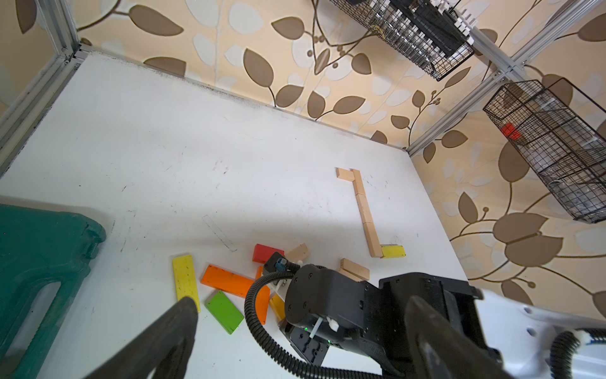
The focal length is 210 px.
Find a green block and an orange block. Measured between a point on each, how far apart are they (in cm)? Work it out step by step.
Green block: pixel (228, 315), depth ≈ 34.1 cm
Orange block: pixel (217, 278), depth ≈ 36.1 cm
Gap across the image ≈ 5.4 cm
Depth gap = 36.1 − 34.1 = 2.0 cm
Straight-line distance = √(gap across the image² + depth gap²) = √(5.4² + 2.0²) = 5.8 cm
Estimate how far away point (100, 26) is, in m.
0.492
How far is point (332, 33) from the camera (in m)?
0.577
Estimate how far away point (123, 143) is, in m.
0.417
